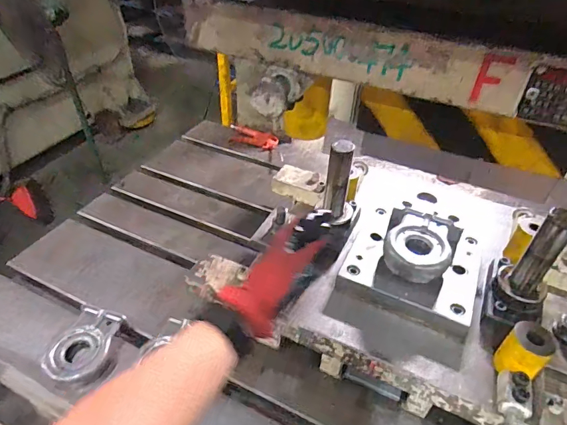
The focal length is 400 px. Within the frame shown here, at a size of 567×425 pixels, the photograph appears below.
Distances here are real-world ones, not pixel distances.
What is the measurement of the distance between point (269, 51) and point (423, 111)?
17.0 centimetres

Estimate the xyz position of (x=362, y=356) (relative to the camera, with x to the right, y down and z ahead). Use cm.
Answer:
(11.1, 20.4, 56.4)

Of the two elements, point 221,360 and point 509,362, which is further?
point 509,362

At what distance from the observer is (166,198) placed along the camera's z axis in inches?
36.94

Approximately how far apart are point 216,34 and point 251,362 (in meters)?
0.48

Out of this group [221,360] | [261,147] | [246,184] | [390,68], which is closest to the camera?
[390,68]

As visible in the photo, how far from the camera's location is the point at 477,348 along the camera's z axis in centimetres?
56.9

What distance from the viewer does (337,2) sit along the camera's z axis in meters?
0.38

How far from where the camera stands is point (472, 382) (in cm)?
53.4

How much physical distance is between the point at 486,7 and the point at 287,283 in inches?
11.57

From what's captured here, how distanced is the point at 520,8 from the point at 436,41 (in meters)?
0.09

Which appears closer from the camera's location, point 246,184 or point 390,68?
point 390,68

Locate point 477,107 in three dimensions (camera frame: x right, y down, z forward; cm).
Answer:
(14.6, -7.9, 30.2)

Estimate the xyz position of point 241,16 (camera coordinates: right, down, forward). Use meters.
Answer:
(-0.036, -0.168, 0.345)

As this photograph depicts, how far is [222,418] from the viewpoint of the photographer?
1.842ft

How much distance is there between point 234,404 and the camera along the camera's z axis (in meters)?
0.57

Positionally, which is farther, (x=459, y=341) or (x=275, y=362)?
(x=275, y=362)

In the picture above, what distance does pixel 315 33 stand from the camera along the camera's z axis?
1.071ft

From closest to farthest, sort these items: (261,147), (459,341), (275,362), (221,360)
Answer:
(221,360)
(459,341)
(275,362)
(261,147)

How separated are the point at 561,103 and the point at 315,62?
0.608ft

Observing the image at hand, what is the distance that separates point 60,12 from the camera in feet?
7.39

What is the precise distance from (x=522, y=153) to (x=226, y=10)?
0.31 m

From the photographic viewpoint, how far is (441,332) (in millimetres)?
588
